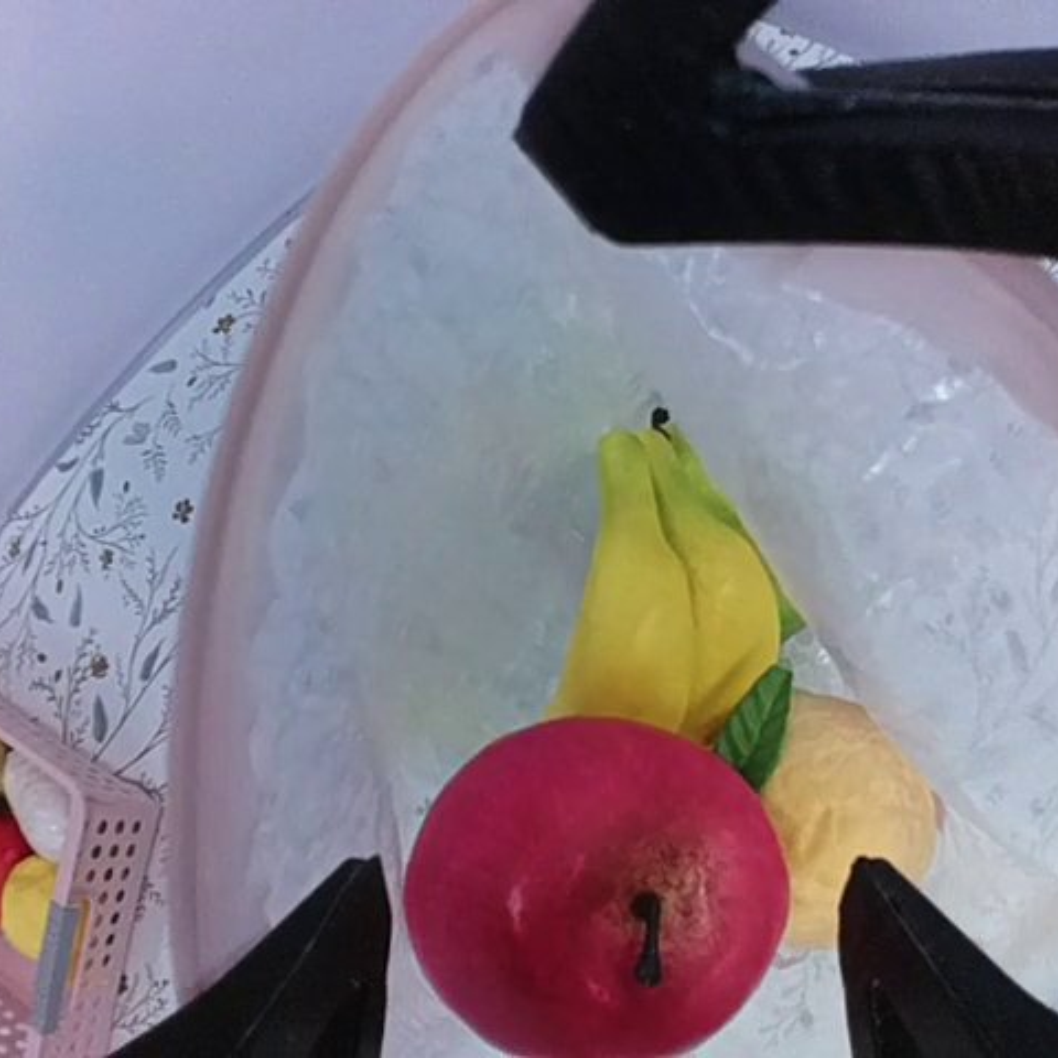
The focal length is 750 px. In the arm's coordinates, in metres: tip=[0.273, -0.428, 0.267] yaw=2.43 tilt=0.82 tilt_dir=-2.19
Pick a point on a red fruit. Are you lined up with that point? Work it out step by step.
Red fruit: pixel (598, 887)
Where the gripper would land, going straight down: (630, 880)
Gap right in the image: about -0.005 m
Gap up in the image: about -0.002 m
Image right, in the arm's axes = (cos(yaw), sin(yaw)) = (cos(2.43), sin(2.43)) = (-0.757, 0.653)
Image up, in the arm's axes = (-sin(yaw), cos(yaw)) = (-0.653, -0.757)
Move = gap right * image right + gap up * image up = -0.005 * (-0.757, 0.653) + (-0.002) * (-0.653, -0.757) = (0.005, -0.002) m
New position = tip + move = (0.273, -0.428) + (0.005, -0.002) = (0.278, -0.430) m
Length of the move = sqrt(0.005^2 + (-0.002)^2) = 0.005 m
Lined up (within 0.02 m)? 0.005 < 0.02, so yes
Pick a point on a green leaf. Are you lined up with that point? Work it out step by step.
Green leaf: pixel (754, 737)
Where the gripper would land, going straight down: (630, 880)
Gap right in the image: about 0.027 m
Gap up in the image: about 0.028 m
Image right, in the arm's axes = (cos(yaw), sin(yaw)) = (cos(2.43), sin(2.43)) = (-0.757, 0.653)
Image up, in the arm's axes = (-sin(yaw), cos(yaw)) = (-0.653, -0.757)
Move = gap right * image right + gap up * image up = 0.027 * (-0.757, 0.653) + 0.028 * (-0.653, -0.757) = (-0.039, -0.004) m
New position = tip + move = (0.273, -0.428) + (-0.039, -0.004) = (0.234, -0.432) m
Length of the move = sqrt((-0.039)^2 + (-0.004)^2) = 0.039 m
Lined up (within 0.02 m)? 0.039 >= 0.02, so no
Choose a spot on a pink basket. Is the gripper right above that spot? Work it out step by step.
Pink basket: pixel (78, 990)
Where the gripper would land, going straight down: (630, 880)
Gap right in the image: about -0.326 m
Gap up in the image: about -0.125 m
Image right, in the arm's axes = (cos(yaw), sin(yaw)) = (cos(2.43), sin(2.43)) = (-0.757, 0.653)
Image up, in the arm's axes = (-sin(yaw), cos(yaw)) = (-0.653, -0.757)
Move = gap right * image right + gap up * image up = -0.326 * (-0.757, 0.653) + (-0.125) * (-0.653, -0.757) = (0.328, -0.118) m
New position = tip + move = (0.273, -0.428) + (0.328, -0.118) = (0.601, -0.546) m
Length of the move = sqrt(0.328^2 + (-0.118)^2) = 0.349 m
Lined up (within 0.02 m)? 0.349 >= 0.02, so no
